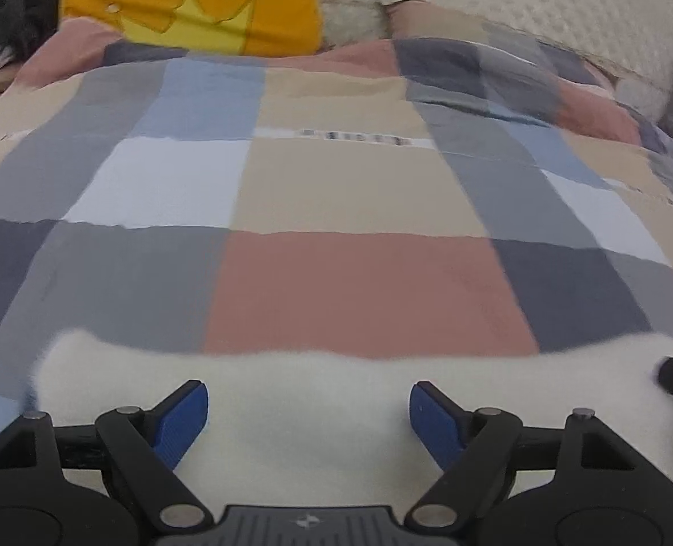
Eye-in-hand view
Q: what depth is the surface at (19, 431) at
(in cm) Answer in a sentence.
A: The range from the camera to the surface at (19, 431) is 7.4 centimeters.
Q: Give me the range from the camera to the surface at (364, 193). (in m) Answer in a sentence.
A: The surface at (364, 193) appears at a camera distance of 0.424 meters.
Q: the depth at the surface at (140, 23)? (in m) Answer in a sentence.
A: The depth of the surface at (140, 23) is 0.740 meters.
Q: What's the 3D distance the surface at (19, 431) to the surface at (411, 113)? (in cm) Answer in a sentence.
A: The straight-line distance between the surface at (19, 431) and the surface at (411, 113) is 64.0 centimeters.
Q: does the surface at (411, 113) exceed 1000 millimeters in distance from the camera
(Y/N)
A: N
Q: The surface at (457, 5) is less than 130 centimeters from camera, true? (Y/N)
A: Y
